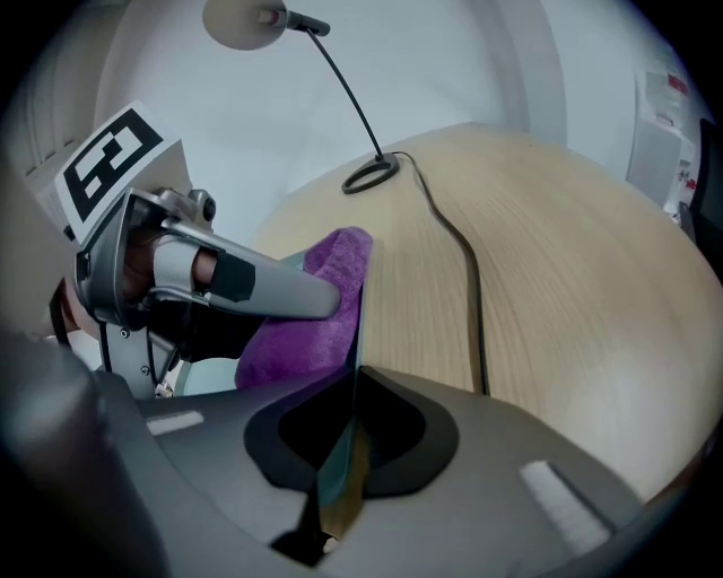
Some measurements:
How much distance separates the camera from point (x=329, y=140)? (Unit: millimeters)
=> From the lens, point (x=329, y=140) is about 599mm away.
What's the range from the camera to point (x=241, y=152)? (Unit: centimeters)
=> From the lens, point (x=241, y=152) is about 63.1cm away.
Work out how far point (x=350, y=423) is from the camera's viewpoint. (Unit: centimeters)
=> The z-distance from the camera to point (x=350, y=423) is 9.5cm.
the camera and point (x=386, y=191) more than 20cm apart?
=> Yes
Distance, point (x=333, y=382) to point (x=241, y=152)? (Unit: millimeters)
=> distance from point (x=333, y=382) to point (x=241, y=152) is roughly 1108mm
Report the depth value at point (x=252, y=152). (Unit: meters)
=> Point (x=252, y=152) has a depth from the camera of 0.637m.
